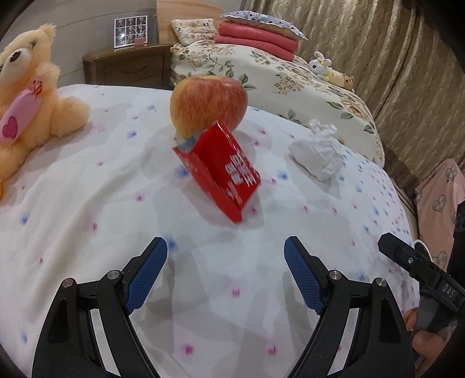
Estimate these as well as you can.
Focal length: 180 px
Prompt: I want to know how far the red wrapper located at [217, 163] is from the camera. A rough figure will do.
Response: 13cm.

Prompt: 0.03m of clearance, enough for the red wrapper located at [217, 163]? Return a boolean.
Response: False

